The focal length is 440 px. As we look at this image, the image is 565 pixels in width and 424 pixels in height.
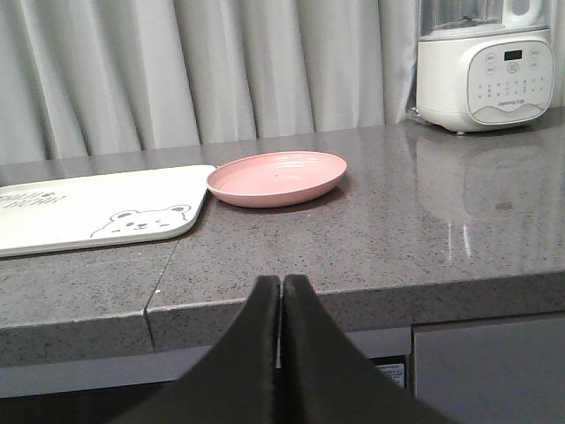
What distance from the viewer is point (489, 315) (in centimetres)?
37.9

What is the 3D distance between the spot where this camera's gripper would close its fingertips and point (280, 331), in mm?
20

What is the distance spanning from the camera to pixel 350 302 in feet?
1.219

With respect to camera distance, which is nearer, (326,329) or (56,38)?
(326,329)

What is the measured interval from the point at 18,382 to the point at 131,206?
0.862ft

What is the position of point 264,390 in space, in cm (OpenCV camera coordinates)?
(-0.3, 2.9, 6.7)

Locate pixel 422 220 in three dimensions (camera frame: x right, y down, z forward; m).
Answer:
(0.152, 0.023, 0.479)

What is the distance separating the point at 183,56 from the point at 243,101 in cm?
15.2

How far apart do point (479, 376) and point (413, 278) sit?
127 mm

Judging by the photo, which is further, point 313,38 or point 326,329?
point 313,38

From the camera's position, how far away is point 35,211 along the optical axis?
0.636 metres

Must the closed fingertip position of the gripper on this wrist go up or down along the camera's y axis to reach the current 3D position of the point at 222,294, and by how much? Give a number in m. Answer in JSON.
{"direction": "down", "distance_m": 0.053}

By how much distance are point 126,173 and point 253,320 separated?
69.5cm

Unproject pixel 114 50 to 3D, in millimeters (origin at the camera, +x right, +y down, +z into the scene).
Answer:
(-349, -308, 913)

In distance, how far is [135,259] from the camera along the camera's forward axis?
464 millimetres

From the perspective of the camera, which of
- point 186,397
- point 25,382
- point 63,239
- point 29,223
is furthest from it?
point 29,223

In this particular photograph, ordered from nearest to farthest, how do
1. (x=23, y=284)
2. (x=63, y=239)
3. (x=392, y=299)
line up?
(x=392, y=299)
(x=23, y=284)
(x=63, y=239)

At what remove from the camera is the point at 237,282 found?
398 mm

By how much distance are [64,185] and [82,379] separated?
1.404 ft

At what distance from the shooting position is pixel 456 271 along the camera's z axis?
377 millimetres

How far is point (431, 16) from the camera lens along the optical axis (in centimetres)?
86.9

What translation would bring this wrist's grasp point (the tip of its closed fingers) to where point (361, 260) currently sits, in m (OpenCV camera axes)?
(0.074, 0.027, 0.291)

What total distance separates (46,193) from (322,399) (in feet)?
2.491

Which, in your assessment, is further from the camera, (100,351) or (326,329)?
(100,351)

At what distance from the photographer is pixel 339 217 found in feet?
1.668

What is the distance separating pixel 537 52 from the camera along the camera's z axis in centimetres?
72.3

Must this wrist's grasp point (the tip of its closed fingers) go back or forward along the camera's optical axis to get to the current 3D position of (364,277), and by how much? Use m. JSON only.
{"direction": "forward", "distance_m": 0.262}
